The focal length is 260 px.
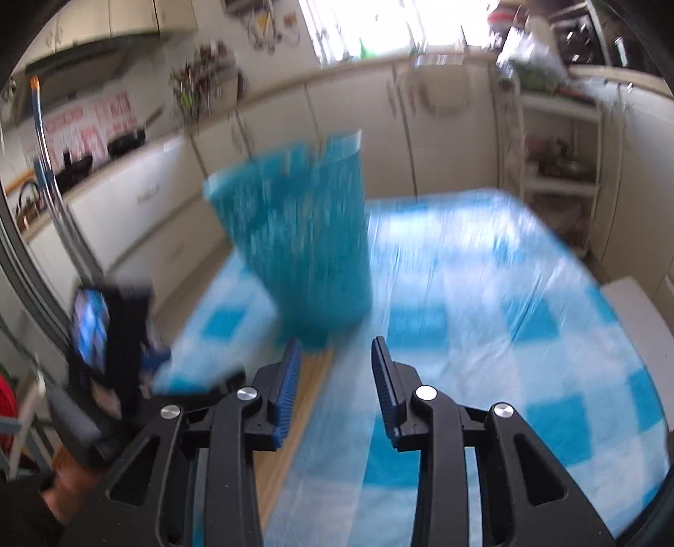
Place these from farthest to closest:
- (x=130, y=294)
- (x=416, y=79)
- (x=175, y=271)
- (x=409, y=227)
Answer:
(x=175, y=271)
(x=416, y=79)
(x=409, y=227)
(x=130, y=294)

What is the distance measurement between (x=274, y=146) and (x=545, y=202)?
1162 millimetres

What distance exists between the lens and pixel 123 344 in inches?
4.06

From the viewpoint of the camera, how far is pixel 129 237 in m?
0.852

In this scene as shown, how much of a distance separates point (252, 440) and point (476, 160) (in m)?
1.105

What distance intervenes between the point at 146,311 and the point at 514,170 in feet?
3.232

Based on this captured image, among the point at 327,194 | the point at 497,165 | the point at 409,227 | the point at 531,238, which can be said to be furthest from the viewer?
the point at 497,165

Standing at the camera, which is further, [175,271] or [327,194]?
[175,271]

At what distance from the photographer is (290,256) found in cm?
18.1

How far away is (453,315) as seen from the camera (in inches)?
8.89

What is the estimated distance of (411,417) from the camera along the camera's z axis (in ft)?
0.232

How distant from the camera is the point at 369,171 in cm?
102.6

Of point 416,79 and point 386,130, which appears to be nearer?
point 416,79

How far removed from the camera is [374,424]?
0.545 ft

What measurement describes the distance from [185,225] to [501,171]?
59.56 inches

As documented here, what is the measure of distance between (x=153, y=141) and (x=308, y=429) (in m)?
2.091

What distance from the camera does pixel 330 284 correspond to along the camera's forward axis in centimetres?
20.5

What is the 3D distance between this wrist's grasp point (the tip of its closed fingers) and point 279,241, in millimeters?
87

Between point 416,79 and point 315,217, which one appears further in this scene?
point 416,79

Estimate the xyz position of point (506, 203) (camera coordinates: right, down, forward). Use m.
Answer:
(0.283, -0.131, 0.349)

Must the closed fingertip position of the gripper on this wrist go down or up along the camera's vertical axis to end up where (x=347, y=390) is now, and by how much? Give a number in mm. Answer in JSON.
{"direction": "down", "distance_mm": 50}

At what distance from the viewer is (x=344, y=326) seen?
24.0 cm

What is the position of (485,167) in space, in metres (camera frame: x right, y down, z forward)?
(0.597, -0.461, 0.846)

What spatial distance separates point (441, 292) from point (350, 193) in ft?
0.478

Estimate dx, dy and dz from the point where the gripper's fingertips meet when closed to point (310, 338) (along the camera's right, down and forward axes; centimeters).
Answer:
(-2.7, 1.8, 11.9)

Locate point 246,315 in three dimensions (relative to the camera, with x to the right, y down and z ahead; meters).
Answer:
(-0.109, 0.041, 0.298)

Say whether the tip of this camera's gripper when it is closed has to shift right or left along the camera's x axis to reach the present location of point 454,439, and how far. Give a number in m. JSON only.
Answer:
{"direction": "right", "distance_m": 0.031}
